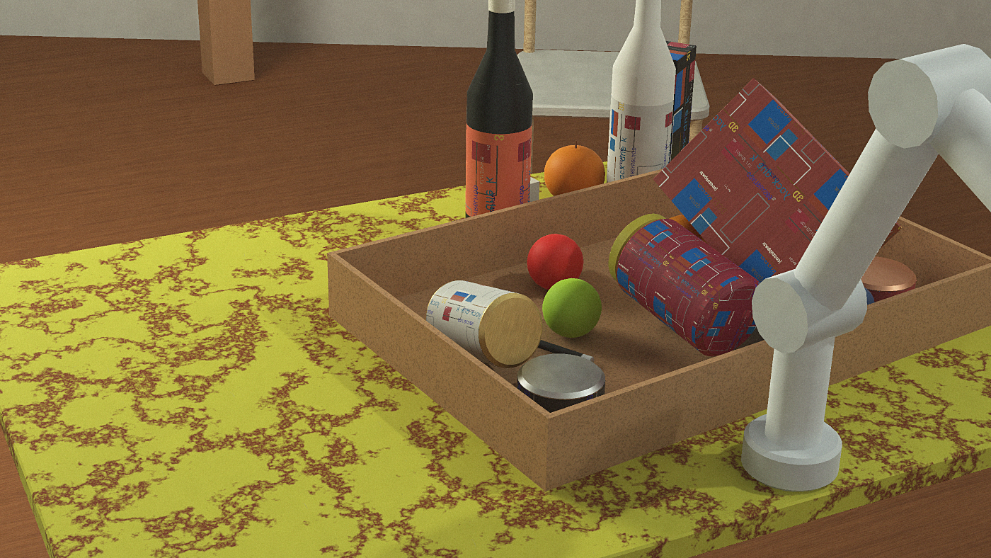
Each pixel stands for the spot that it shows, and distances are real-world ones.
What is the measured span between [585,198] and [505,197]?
0.320 ft

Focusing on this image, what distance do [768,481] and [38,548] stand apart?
5.487 feet

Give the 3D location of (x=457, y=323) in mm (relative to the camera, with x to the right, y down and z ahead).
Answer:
(-37, 44, 1482)

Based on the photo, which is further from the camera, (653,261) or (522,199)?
(522,199)

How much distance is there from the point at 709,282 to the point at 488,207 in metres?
0.39

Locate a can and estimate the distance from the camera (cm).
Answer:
[487,321], 144.8 cm

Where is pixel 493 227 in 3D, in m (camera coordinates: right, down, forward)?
(-0.002, -0.058, 1.709)

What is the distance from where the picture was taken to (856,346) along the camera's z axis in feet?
4.98

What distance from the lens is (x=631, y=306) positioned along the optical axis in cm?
165.9

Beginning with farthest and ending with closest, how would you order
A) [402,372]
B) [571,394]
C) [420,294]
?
[420,294] > [402,372] > [571,394]

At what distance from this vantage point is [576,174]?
1875 mm

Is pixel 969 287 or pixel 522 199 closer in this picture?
pixel 969 287

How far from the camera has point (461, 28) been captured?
5.26 m

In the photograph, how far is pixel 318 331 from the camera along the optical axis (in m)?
1.60

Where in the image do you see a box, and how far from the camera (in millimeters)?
(755,183), 1531 millimeters

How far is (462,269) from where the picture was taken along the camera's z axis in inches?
67.19

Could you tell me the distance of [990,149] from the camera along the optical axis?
108.2 cm

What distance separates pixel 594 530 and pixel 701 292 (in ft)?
0.90

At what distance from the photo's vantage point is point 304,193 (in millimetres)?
4076
